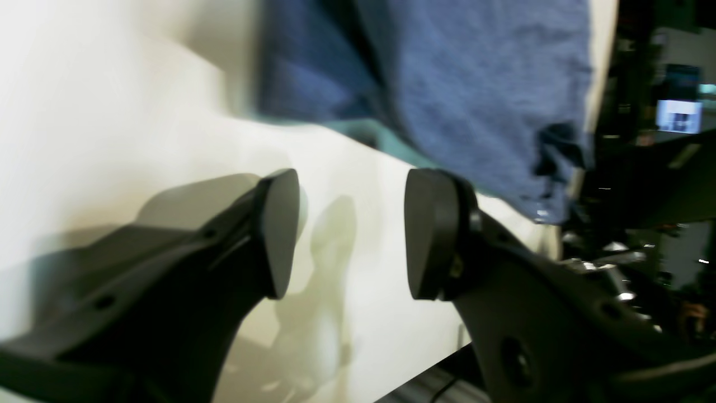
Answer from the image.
> Point 439,360 vs point 462,68: how much deeper into the scene is the first? A rough figure will do. Say it as you would aloud.
five centimetres
> If I'm looking through this camera, how far away is point 48,160? A rough figure will do. Say it as you would aloud.
eight centimetres
> Point 399,212 vs point 330,77: is the first one farther from the camera? Write 1 for yes and 0 for no.
1
> Point 462,68 is how far from point 439,360? A rough figure will do. Say it as you would aloud.
twenty-five centimetres
> Taking depth into account, what's the distance between point 445,279 and point 330,77? A rough figure will do. Say it as you would aloud.
eleven centimetres
